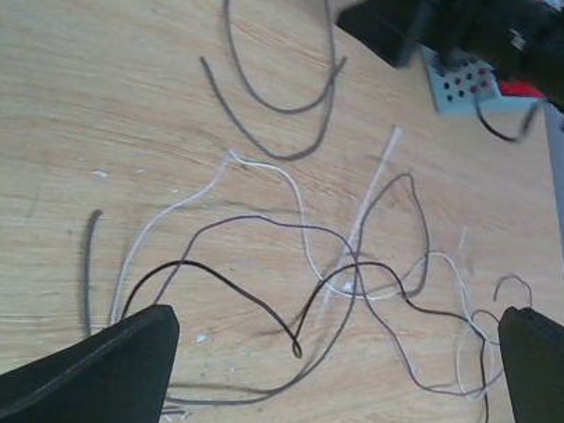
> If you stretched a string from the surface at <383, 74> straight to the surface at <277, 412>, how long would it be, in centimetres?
36.9
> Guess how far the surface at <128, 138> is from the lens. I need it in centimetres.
37.1
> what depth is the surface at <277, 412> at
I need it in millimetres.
401
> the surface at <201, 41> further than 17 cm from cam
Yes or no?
Yes
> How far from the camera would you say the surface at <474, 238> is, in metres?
0.651
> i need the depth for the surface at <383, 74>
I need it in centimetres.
58.8
